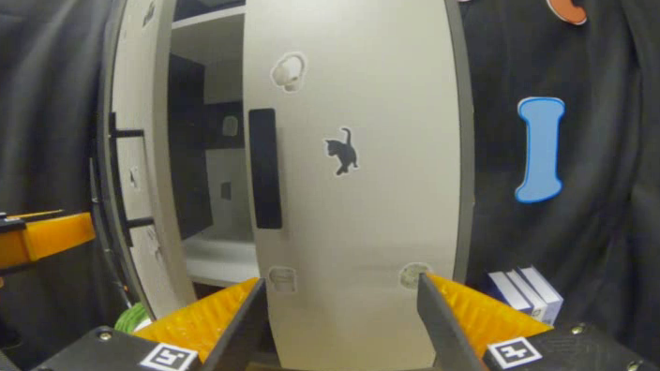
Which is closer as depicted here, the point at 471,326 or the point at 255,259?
the point at 471,326

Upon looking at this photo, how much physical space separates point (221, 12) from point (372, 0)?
8.79 inches

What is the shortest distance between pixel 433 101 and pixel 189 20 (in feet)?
1.266

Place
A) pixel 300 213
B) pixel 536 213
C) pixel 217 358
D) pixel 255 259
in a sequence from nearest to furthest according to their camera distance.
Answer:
pixel 217 358
pixel 300 213
pixel 255 259
pixel 536 213

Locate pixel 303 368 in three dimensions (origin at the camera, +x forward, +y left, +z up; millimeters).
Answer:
(439, 48, -366)

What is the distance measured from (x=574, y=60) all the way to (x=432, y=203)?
678 mm

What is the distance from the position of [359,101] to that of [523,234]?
0.677 metres

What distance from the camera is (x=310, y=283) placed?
15.22 inches

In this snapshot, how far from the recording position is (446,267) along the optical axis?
35.2 cm

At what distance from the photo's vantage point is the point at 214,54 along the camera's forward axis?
21.86 inches

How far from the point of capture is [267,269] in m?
0.392

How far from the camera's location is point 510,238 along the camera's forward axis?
71.2 cm

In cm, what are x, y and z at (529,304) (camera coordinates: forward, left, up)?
(39.0, -32.6, -23.7)

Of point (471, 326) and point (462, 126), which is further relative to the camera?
point (462, 126)

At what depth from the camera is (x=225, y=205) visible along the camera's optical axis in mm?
728

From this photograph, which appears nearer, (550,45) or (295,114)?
(295,114)

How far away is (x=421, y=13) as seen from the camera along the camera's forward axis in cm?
29.4

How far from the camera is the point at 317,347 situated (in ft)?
1.369

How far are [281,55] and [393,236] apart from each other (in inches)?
11.06

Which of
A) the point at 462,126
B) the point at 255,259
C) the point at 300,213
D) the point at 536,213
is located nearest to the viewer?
the point at 462,126

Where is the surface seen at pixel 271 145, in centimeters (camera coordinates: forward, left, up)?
(33.5, 6.7, 5.0)

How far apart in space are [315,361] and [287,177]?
13.93 inches

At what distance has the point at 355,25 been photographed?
0.309 meters
